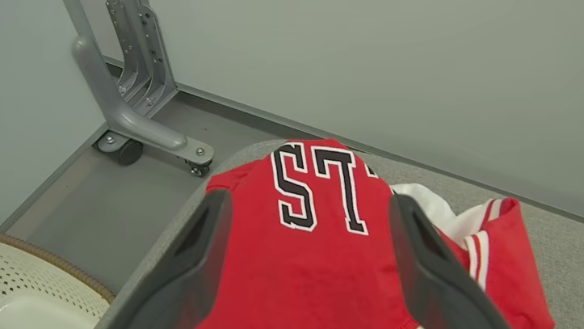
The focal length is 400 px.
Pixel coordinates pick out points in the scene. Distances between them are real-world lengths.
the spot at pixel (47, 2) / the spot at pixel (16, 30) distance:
0.052 meters
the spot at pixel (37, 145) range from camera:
0.545 meters
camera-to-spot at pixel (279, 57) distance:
0.543 meters
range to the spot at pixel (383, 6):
0.447 meters
